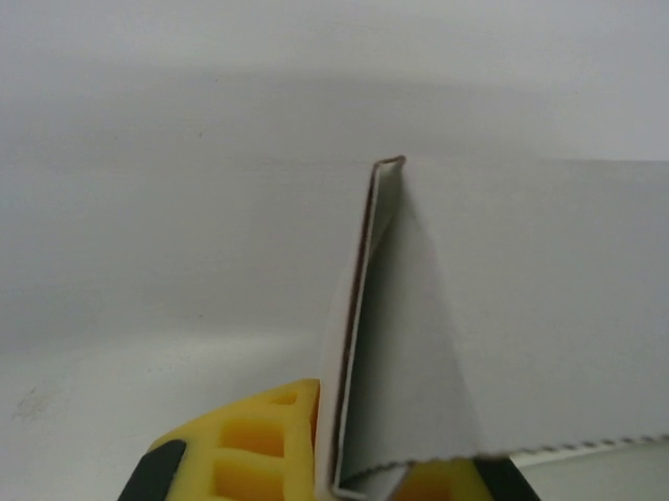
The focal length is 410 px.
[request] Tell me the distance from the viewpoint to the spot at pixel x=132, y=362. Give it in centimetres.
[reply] 18.3 cm.
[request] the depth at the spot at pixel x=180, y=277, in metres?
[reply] 0.198 m.
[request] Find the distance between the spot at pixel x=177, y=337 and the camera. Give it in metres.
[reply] 0.190 m.
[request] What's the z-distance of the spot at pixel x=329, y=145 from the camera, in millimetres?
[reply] 239 mm.
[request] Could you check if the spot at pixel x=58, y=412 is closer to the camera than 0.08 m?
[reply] No.
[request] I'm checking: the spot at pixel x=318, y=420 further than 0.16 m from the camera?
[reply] No.
